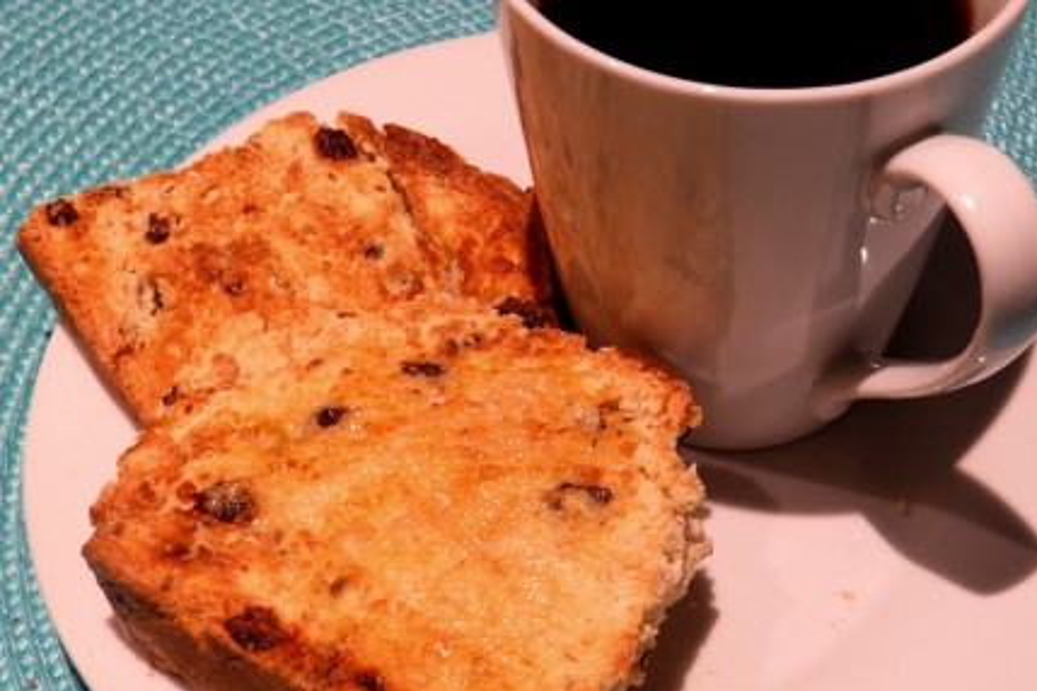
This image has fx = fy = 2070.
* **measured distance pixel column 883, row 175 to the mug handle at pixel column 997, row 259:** 2.5 cm
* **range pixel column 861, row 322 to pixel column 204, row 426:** 12.7 cm
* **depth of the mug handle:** 35.1 cm
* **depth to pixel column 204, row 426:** 39.1 cm
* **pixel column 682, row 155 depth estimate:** 35.8 cm
